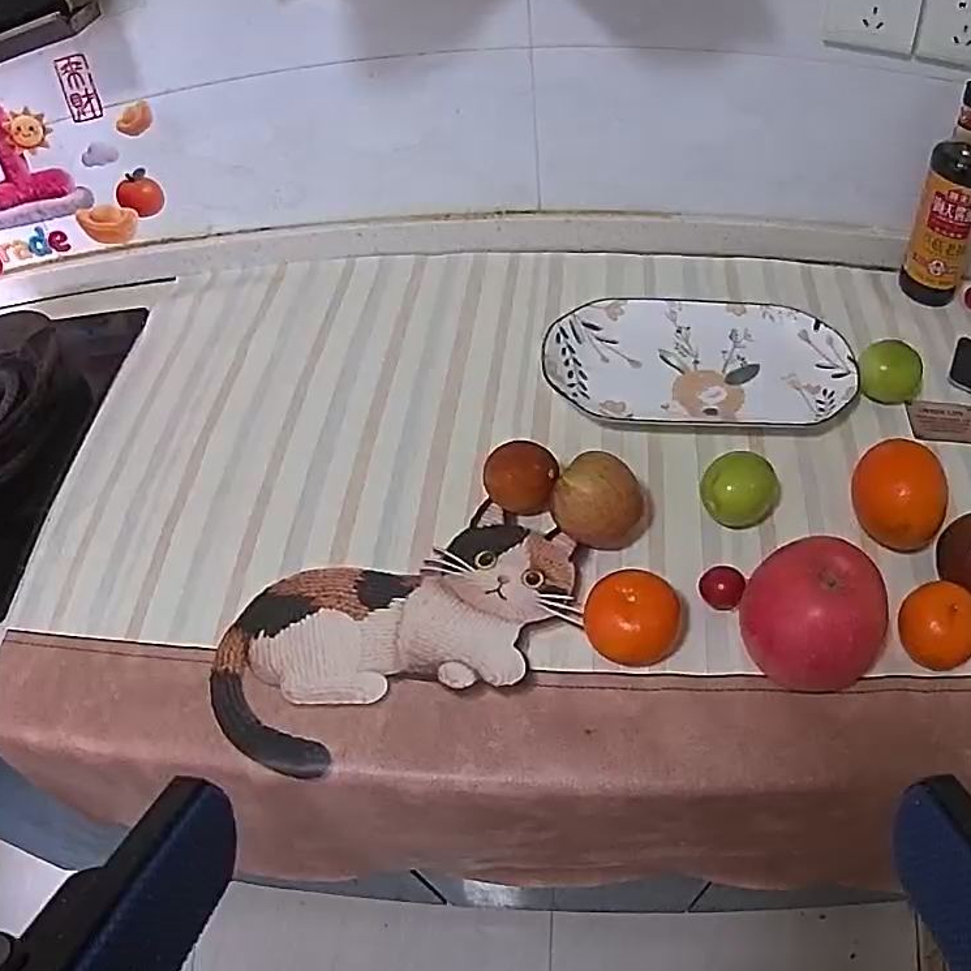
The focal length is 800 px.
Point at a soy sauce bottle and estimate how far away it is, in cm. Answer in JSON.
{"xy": [952, 209], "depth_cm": 64.0}
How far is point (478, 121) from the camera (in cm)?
67.8
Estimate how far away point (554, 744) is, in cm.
49.8
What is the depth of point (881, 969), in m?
1.03
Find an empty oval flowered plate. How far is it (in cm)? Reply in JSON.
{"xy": [701, 365], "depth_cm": 68.0}
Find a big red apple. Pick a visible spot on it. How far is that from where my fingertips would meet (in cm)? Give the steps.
Where the fingertips would meet: pixel (557, 751), depth ~ 13.1 cm
Big red apple: pixel (815, 613), depth ~ 47.0 cm
Forward = object depth - fingertip depth = 47.0 - 13.1 = 33.9 cm
Right of the fingertips ~ 15.7 cm
Down from the fingertips ~ 0.8 cm
Straight-line distance = sqrt(forward**2 + right**2 + down**2) = sqrt(33.9**2 + 15.7**2 + 0.8**2) = 37.4 cm
